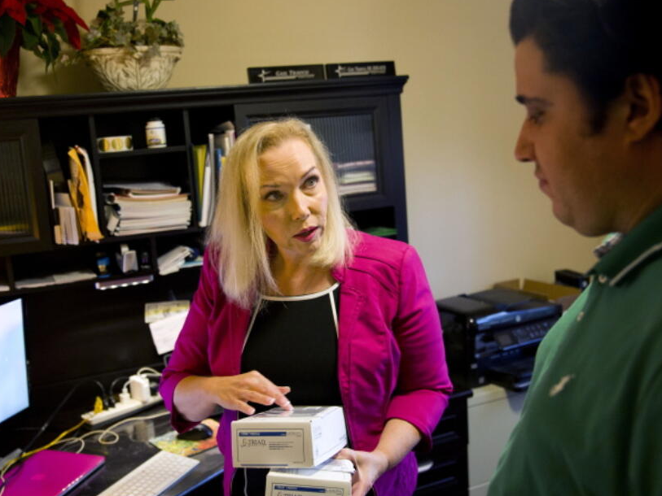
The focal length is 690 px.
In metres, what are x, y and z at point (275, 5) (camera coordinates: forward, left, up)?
(2.83, 0.23, 0.99)

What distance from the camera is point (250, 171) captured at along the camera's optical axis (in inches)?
64.8

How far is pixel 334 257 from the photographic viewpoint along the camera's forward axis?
1637mm

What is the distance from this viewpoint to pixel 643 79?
668mm

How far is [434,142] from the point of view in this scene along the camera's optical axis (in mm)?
3199

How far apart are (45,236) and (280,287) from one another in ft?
3.12

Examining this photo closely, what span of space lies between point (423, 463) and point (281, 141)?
139 centimetres

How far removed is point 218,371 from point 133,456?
0.64m

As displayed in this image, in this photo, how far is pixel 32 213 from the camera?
85.2 inches

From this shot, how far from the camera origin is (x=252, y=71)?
98.6 inches

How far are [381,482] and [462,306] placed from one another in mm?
1398

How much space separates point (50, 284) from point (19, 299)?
0.12 meters

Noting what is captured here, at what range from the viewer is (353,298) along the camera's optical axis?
1.60 meters

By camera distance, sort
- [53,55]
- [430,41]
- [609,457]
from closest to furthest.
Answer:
[609,457], [53,55], [430,41]

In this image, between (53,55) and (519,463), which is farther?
(53,55)

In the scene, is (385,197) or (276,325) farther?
(385,197)

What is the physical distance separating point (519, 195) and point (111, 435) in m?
2.22

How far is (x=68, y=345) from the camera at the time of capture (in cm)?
258

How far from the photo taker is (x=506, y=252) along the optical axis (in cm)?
345

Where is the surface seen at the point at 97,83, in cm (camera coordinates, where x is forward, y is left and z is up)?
(254, 86, 61)

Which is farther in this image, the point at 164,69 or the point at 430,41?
the point at 430,41

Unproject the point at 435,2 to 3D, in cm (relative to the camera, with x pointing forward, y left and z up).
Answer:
(312, -46, 109)

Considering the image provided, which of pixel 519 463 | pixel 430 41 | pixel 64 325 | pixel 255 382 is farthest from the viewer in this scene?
pixel 430 41
